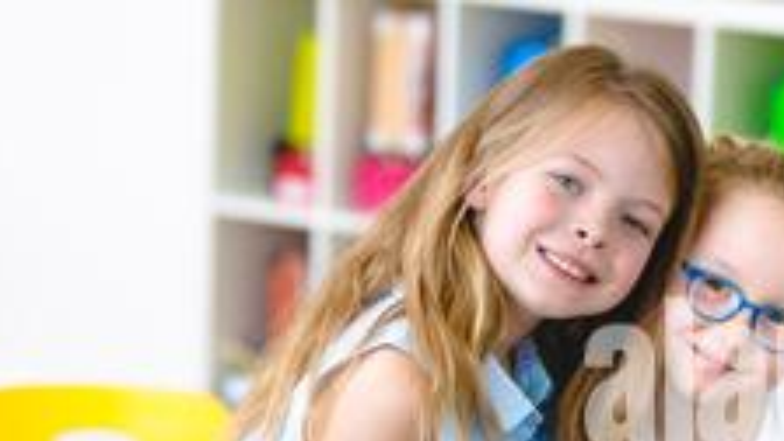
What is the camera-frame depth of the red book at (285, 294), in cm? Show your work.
Opposite edges: (288, 246), (280, 335)
True size parallel to the image plane ≈ 13.6 cm
Size in the image = sqrt((288 - 280)^2 + (335 - 246)^2) = 89 px
Focal length ≈ 2860 px
Distance from the camera = focal length * true size / size in the image = 2860 * 13.6 / 89 = 437.0 cm
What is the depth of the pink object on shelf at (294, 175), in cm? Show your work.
Opposite edges: (290, 145), (290, 205)
True size parallel to the image plane ≈ 8.9 cm
Size in the image = 205 - 145 = 60 px
Distance from the camera = focal length * true size / size in the image = 2860 * 8.9 / 60 = 424.2 cm
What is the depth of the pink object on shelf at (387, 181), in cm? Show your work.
Opposite edges: (352, 168), (416, 168)
True size parallel to the image plane ≈ 9.5 cm
Size in the image = 416 - 352 = 64 px
Distance from the camera = focal length * true size / size in the image = 2860 * 9.5 / 64 = 424.5 cm
